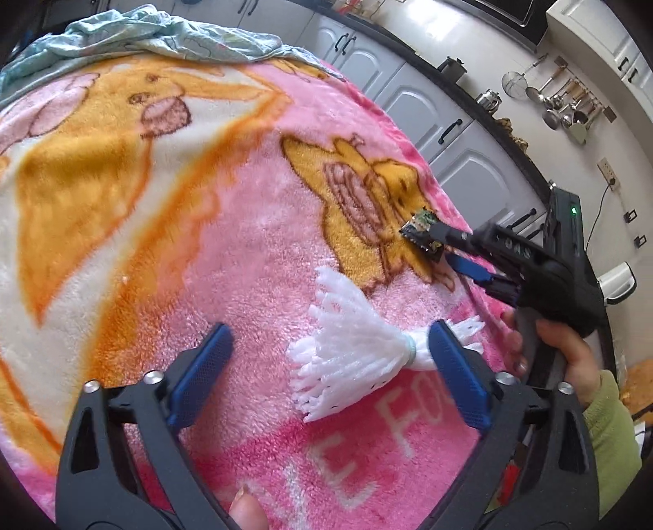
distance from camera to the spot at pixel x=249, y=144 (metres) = 0.19
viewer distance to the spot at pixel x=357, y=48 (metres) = 0.90
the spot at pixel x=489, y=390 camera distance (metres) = 0.06
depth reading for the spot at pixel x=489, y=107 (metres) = 0.82
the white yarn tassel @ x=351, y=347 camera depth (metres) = 0.12
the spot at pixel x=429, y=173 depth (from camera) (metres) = 0.36
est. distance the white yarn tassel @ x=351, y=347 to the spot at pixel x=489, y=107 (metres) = 1.26
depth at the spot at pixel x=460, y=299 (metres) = 0.24
